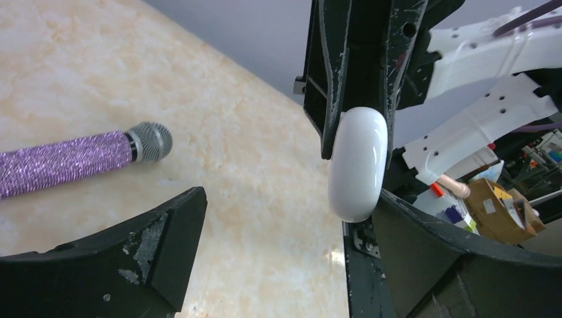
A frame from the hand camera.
the purple glitter microphone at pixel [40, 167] depth (from camera) - 25.3 centimeters.
side offset from the fingertips to the purple glitter microphone - Left by 21.9 centimeters.
